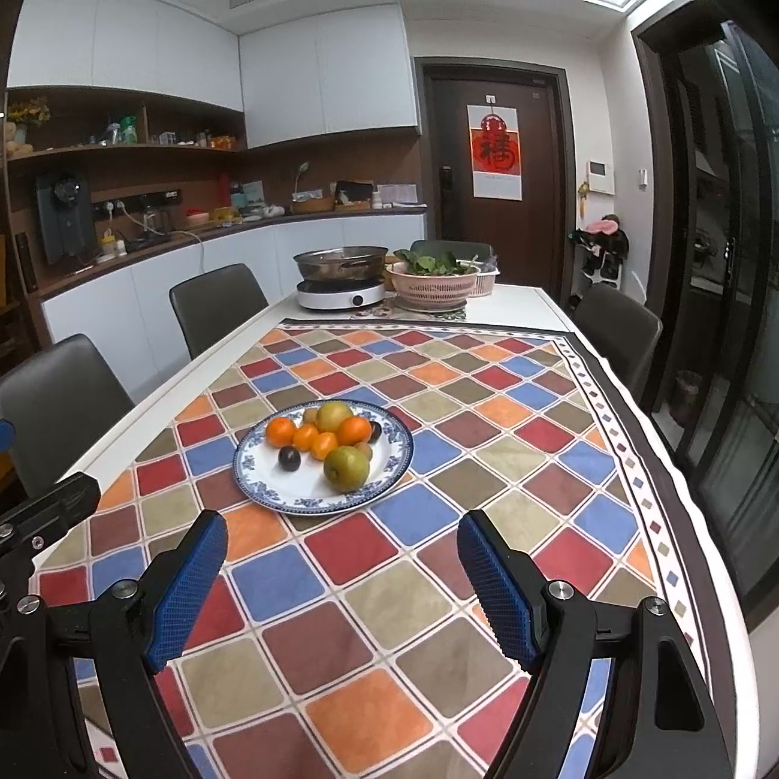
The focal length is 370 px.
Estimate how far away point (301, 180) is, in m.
2.057
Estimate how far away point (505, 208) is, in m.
1.998
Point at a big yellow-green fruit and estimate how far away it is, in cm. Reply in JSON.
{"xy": [334, 415], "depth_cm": 45.3}
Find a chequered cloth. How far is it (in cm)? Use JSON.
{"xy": [487, 468], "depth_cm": 40.6}
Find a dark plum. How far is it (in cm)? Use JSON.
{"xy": [289, 457], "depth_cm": 42.3}
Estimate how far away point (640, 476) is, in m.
0.350
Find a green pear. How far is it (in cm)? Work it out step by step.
Location: (347, 468)
Opposite edges: (323, 470), (370, 470)
Size in pixels = 370 - 323 = 47 px
Physical size ≈ 4.8 cm
Distance = focal length · physical size / size in pixels = 370 · 4.8 / 47 = 37.8 cm
